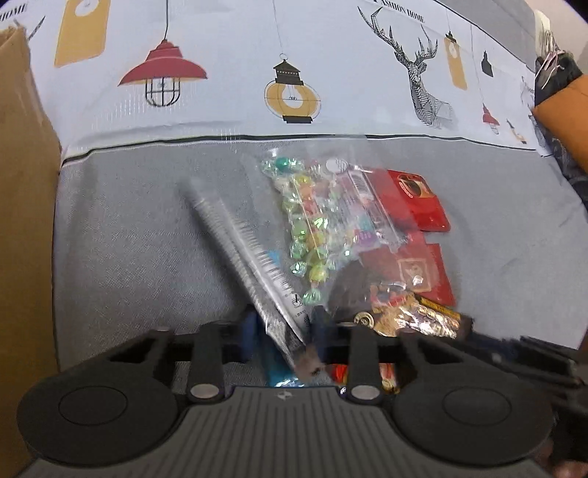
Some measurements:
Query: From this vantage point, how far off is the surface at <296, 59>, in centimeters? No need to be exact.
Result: about 25 centimeters
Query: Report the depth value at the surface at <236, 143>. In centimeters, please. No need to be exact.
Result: about 22 centimeters
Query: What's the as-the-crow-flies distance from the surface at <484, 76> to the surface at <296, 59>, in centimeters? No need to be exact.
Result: about 50 centimeters
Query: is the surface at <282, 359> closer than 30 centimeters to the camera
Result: yes
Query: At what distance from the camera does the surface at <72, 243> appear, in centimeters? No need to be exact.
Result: about 14 centimeters
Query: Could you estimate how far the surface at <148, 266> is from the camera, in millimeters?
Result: about 149 millimeters
